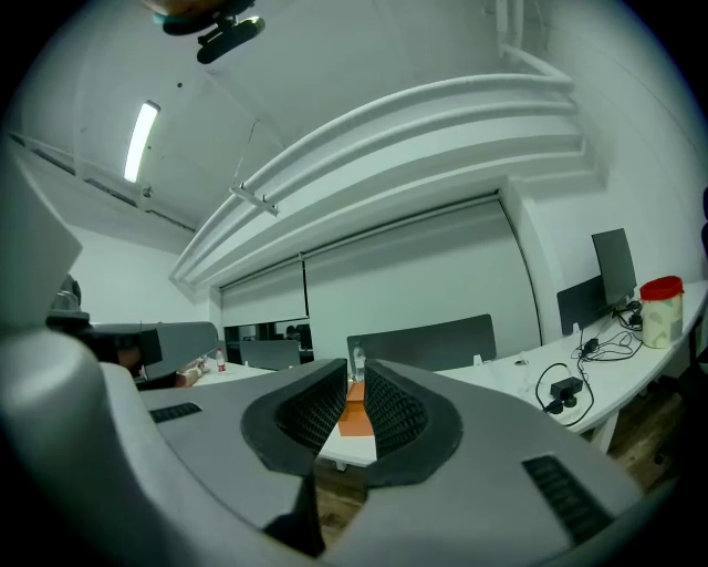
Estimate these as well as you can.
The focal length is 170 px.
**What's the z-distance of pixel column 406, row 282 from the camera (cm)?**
I'd say 119.1 cm.

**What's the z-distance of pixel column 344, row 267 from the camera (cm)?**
I'd say 143.9 cm.

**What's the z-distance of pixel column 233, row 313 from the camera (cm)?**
I'd say 214.9 cm.

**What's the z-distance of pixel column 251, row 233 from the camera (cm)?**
I'd say 162.7 cm.

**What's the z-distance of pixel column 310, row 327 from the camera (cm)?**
I'd say 150.8 cm.

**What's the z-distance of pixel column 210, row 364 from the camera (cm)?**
I'd say 129.9 cm.

